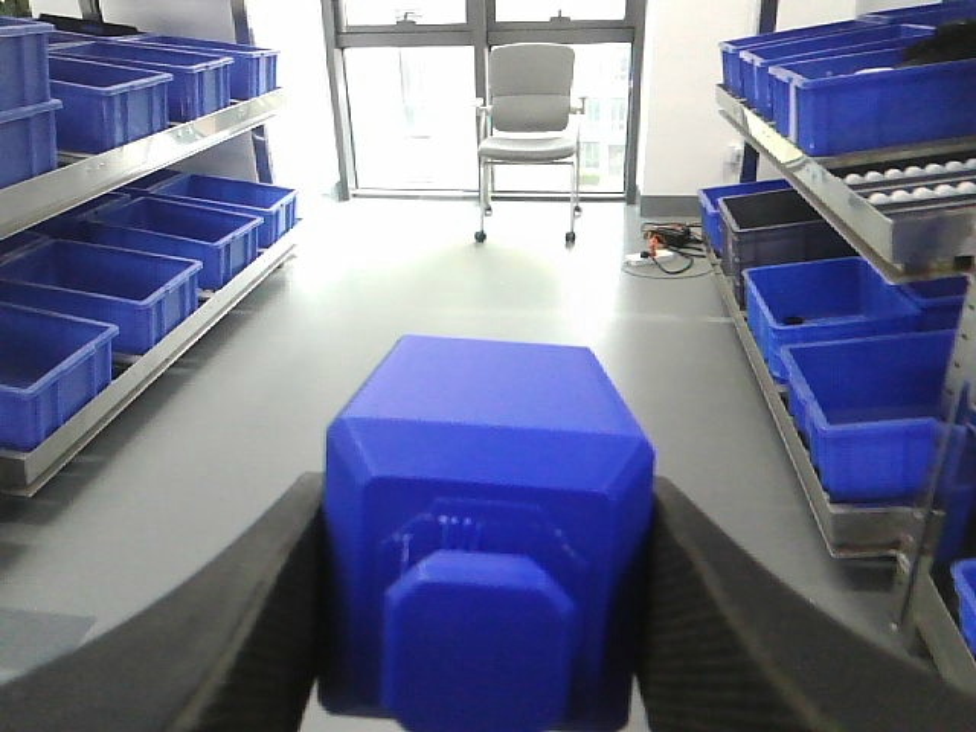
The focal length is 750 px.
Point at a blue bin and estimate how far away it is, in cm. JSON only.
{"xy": [485, 504], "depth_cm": 9.2}
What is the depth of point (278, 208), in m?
2.914
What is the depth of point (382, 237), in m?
3.816
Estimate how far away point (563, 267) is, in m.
3.293
